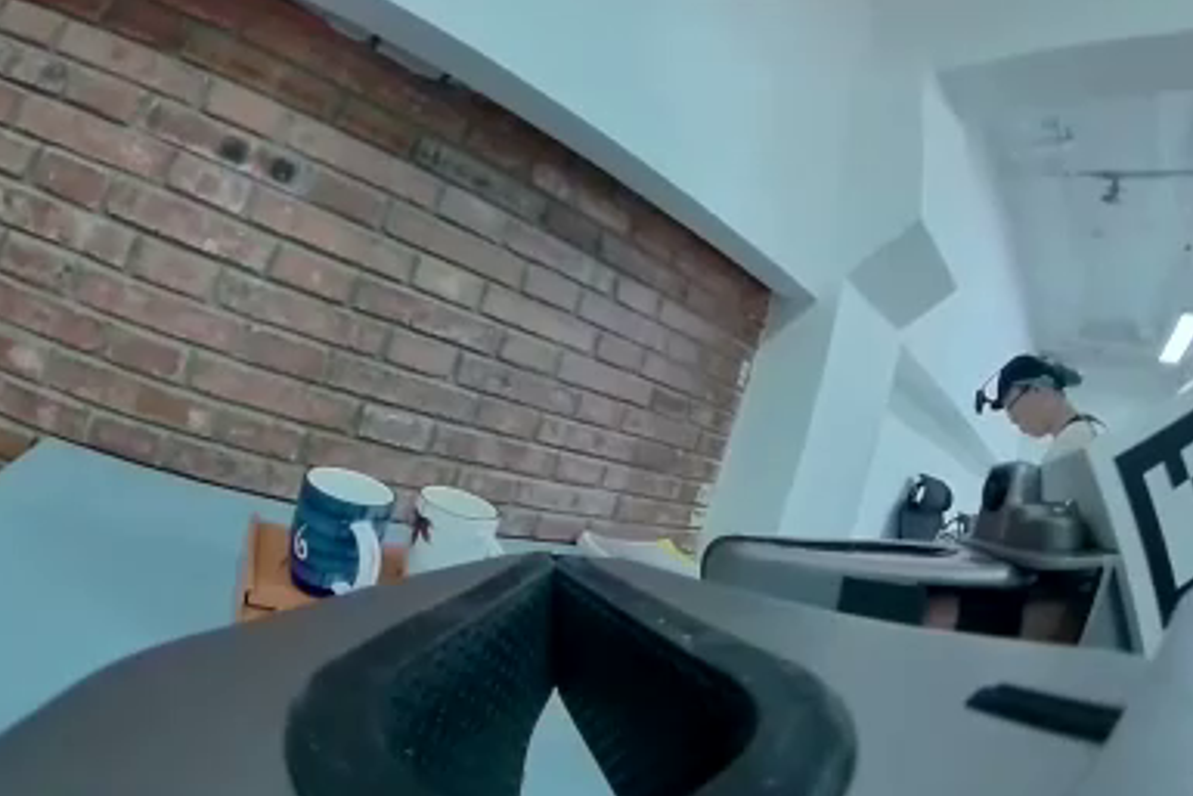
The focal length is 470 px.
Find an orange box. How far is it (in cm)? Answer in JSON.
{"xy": [268, 586], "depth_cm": 29.4}
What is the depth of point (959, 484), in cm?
235.1
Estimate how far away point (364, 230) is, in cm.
62.9
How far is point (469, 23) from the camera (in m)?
0.54
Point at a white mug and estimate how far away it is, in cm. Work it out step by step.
Position in the image: (453, 521)
Endpoints: (413, 531), (497, 531)
Apparent span = 497 - 413 = 84 px
True span ≈ 7.0 cm
Depth = focal length · true span / apparent span = 470 · 7.0 / 84 = 39.2 cm
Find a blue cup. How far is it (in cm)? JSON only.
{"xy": [342, 512], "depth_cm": 31.4}
